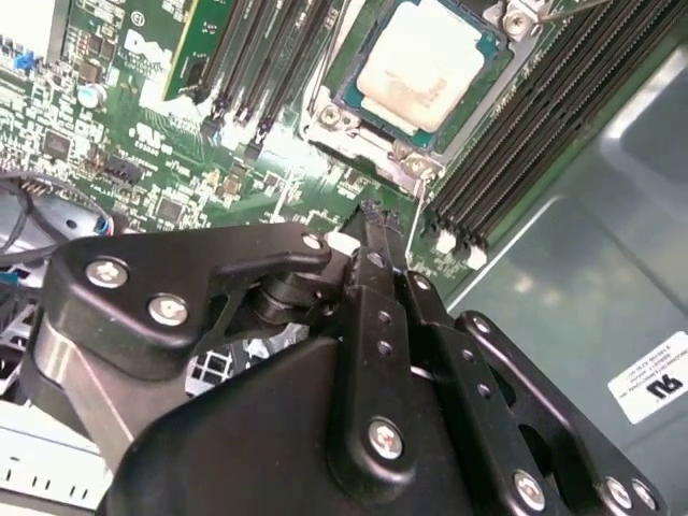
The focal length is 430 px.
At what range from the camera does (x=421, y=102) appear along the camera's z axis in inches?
7.24

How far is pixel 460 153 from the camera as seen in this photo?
0.672 ft

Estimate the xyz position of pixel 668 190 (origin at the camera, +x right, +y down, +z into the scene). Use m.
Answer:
(0.123, -0.025, 0.159)

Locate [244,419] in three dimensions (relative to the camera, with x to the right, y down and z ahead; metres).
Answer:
(-0.014, 0.024, 0.061)

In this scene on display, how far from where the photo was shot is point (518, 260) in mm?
217

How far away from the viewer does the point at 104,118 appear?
0.20m

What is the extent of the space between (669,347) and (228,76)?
19.2 cm

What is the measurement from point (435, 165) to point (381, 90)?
0.150 ft

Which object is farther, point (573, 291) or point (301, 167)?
point (301, 167)

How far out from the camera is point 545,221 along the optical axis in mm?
211

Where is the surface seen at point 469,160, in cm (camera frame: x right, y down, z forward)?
(6.1, -4.6, 20.4)

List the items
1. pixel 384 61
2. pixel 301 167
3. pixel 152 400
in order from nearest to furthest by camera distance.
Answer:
pixel 152 400 < pixel 384 61 < pixel 301 167

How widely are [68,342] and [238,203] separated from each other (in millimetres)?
161

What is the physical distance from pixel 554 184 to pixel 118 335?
0.688ft

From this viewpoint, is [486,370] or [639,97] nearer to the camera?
[486,370]

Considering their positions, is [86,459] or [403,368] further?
[86,459]

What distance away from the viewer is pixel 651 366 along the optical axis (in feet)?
0.45

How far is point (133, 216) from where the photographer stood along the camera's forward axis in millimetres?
225

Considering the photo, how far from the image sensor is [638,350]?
0.469ft

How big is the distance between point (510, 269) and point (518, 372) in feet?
0.41

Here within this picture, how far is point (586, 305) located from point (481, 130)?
0.09 meters

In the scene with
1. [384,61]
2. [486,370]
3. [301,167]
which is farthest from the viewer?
[301,167]

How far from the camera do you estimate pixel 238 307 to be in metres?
0.11
